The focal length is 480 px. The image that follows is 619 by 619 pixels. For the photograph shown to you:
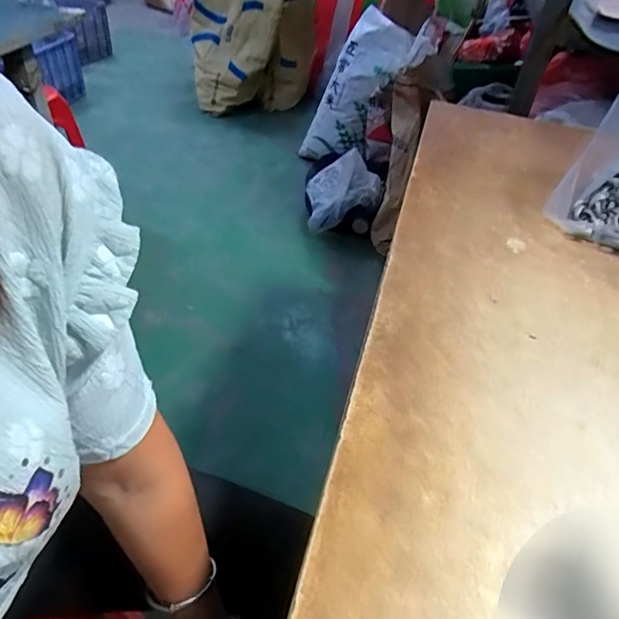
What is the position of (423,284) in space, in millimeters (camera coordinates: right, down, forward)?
(115, -25, 481)

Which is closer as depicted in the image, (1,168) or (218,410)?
(1,168)

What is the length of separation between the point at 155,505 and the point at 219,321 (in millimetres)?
1052

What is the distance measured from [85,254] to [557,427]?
13.83 inches

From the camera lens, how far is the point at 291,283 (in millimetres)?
1604

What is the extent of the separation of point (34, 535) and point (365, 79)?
1907mm

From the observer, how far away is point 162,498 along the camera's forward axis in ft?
1.25

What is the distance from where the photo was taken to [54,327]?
0.24m

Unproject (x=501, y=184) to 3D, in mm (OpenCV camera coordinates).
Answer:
(263, -171, 654)

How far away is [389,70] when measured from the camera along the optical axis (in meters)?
1.78

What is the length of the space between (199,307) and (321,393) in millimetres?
449

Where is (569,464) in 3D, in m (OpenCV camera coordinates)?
(0.188, 0.112, 0.344)

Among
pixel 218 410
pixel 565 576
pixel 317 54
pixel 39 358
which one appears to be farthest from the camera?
pixel 317 54

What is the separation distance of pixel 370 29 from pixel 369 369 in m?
1.74

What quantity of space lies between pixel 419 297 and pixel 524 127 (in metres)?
0.50

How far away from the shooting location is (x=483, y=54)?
1321mm

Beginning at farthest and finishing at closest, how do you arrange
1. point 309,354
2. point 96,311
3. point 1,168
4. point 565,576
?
point 309,354 > point 565,576 > point 96,311 > point 1,168

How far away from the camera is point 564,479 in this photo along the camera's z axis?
33.5 cm

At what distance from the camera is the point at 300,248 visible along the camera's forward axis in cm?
179.7

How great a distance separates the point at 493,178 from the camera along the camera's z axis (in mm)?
661

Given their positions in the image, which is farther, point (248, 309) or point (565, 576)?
point (248, 309)

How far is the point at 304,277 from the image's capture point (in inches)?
64.11
